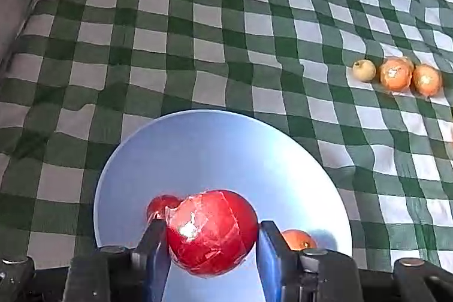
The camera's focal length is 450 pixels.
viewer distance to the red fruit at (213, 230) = 0.130m
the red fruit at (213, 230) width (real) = 0.027m
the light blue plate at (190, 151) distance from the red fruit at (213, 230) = 0.226m
